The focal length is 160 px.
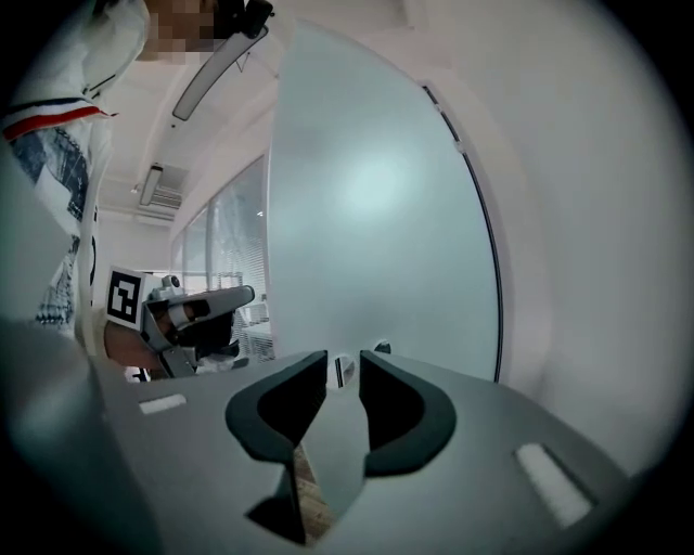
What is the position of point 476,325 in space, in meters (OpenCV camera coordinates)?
(0.565, 0.231, 0.584)

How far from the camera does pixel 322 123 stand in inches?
36.03

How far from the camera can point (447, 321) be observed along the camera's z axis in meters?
0.64

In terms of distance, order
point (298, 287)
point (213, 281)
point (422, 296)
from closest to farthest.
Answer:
1. point (422, 296)
2. point (298, 287)
3. point (213, 281)

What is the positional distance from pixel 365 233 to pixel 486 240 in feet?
1.83

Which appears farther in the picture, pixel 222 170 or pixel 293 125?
pixel 222 170

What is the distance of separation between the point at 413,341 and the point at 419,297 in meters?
0.21

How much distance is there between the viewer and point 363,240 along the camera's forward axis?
0.81 metres

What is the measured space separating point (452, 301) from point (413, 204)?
47.9 cm

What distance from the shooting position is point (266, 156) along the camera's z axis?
3.649 ft

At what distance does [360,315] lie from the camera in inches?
31.92

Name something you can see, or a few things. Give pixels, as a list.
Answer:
- small metal fitting (343,371)

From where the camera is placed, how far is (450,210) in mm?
638

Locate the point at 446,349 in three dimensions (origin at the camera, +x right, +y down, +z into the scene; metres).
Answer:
(0.451, 0.349, 0.636)

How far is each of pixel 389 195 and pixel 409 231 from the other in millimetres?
209

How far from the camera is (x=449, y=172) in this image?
63.0 cm

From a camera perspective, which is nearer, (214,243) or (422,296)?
(422,296)

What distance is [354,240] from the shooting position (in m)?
0.83
